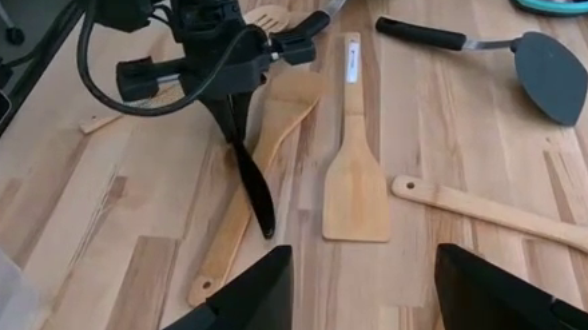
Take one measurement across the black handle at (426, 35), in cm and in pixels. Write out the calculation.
Physical size ≈ 11.9 cm
Opposite edges: (375, 25), (464, 43)
Apparent size = √((464 - 375)² + (43 - 25)²) = 91 px
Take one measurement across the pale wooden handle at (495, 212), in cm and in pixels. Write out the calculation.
Physical size ≈ 18.1 cm
Opposite edges: (392, 183), (576, 235)
Apparent size = √((576 - 392)² + (235 - 183)²) = 191 px
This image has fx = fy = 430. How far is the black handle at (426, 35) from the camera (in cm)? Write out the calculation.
Depth = focal length × physical size / apparent size = 430 × 11.9 / 91 = 56.2 cm
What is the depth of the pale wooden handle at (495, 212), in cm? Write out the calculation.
Depth = focal length × physical size / apparent size = 430 × 18.1 / 191 = 40.7 cm
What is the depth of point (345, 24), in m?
0.592
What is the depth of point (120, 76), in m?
0.404
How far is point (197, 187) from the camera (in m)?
0.431
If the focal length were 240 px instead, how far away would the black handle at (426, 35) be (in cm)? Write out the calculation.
Depth = focal length × physical size / apparent size = 240 × 11.9 / 91 = 31.4 cm
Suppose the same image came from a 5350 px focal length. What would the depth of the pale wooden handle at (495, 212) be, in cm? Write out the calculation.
Depth = focal length × physical size / apparent size = 5350 × 18.1 / 191 = 507.0 cm
